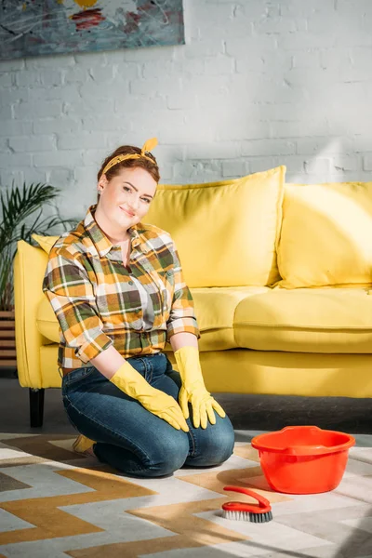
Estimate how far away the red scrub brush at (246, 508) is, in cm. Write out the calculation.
Edge pixels: (221, 506), (272, 514)
True size parallel to the image plane ≈ 14.3 cm
Size in pixels = √((272 - 221)² + (514 - 506)²) = 52 px
Focal length ≈ 1230 px
Depth = focal length · true size / size in pixels = 1230 · 14.3 / 52 = 338.2 cm
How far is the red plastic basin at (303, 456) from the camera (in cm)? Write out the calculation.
Edge pixels: (251, 443), (355, 443)
True size parallel to the image plane ≈ 31.2 cm
Size in pixels = 355 - 251 = 104 px
Depth = focal length · true size / size in pixels = 1230 · 31.2 / 104 = 369.0 cm
